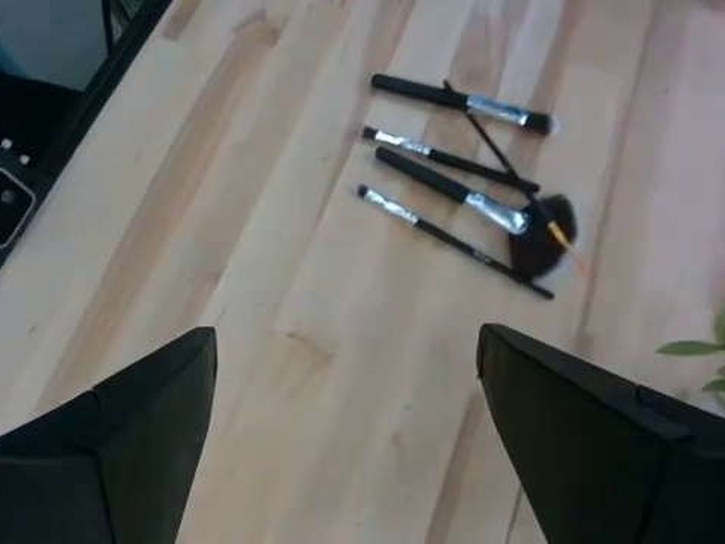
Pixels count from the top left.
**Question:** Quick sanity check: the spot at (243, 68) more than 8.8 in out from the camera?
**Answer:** yes

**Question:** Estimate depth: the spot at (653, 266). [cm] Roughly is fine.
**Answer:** 36 cm

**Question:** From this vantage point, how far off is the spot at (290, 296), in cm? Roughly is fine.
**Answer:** 32 cm

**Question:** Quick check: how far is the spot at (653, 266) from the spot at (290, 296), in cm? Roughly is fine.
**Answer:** 25 cm

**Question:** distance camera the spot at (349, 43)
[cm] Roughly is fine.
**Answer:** 39 cm

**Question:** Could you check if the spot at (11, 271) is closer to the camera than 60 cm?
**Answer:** yes

